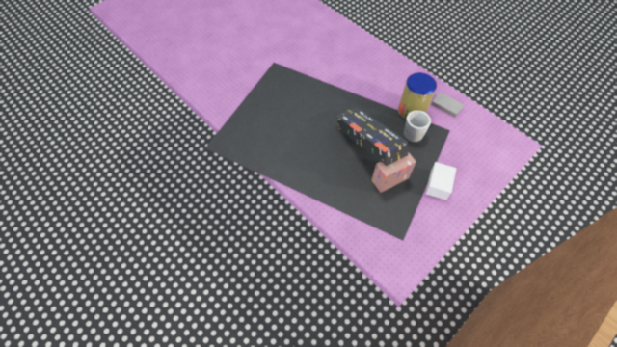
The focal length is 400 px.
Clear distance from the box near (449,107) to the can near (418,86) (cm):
2.3
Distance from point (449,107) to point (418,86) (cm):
14.4
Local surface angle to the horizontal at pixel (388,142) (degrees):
23
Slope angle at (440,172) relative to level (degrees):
0
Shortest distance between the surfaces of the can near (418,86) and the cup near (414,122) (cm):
0.9
